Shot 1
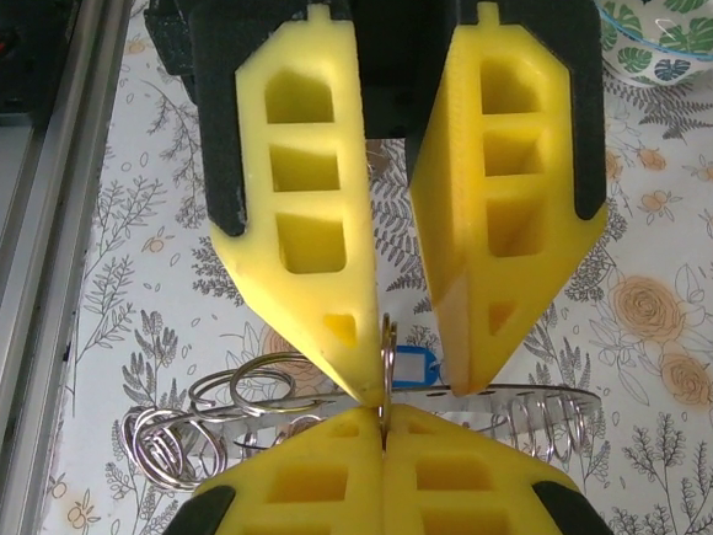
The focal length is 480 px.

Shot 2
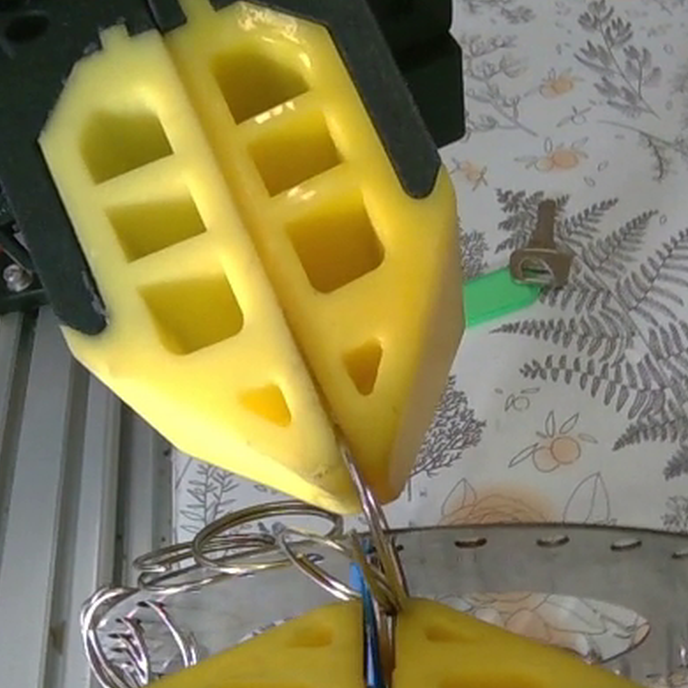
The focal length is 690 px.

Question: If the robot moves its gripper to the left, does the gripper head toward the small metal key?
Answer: no

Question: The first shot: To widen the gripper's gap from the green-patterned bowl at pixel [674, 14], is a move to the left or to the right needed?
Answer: left

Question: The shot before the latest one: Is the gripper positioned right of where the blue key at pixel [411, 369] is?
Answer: no

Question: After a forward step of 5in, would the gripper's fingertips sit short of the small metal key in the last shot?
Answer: yes

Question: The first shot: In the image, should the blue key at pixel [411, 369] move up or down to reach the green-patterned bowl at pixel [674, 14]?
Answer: up

